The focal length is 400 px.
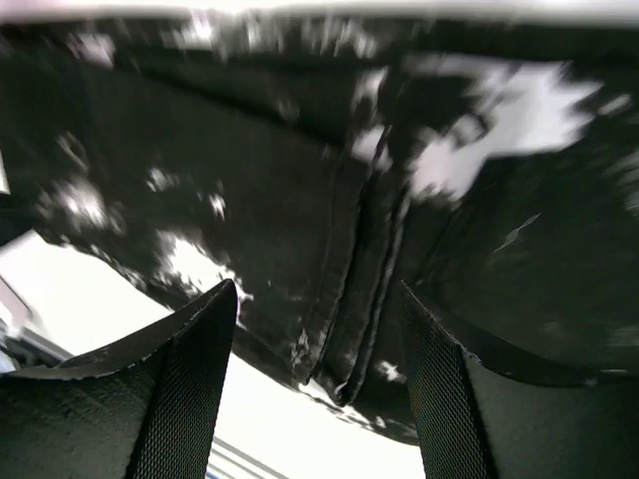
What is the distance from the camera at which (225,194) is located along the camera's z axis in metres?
0.257

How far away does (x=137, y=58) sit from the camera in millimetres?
251

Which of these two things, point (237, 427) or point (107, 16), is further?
point (237, 427)

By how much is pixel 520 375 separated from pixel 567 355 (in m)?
0.155

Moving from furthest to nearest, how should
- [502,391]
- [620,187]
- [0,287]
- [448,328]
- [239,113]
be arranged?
1. [0,287]
2. [239,113]
3. [620,187]
4. [448,328]
5. [502,391]

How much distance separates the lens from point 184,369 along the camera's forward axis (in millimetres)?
91

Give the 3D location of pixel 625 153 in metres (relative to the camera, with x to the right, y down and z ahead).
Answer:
(0.117, -0.033, 0.150)

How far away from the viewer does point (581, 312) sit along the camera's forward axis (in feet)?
0.586

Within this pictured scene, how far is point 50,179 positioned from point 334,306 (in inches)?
10.81

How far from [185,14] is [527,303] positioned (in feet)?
0.816

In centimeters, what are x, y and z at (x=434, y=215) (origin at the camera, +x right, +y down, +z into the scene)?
(5.6, -1.2, 19.3)

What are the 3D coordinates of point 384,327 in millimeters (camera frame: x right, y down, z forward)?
(38, 51, 230)

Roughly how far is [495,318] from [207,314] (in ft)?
0.490

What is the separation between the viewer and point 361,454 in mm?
320

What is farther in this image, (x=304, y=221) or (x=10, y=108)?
(x=10, y=108)

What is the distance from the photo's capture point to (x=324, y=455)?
344mm

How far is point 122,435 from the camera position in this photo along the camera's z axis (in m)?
0.064

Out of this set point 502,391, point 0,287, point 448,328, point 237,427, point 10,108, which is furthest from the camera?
point 0,287

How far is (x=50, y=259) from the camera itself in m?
0.442

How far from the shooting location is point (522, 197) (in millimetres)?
173

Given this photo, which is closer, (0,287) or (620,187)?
(620,187)

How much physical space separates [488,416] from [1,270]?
2.080ft

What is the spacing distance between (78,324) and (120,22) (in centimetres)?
36.0
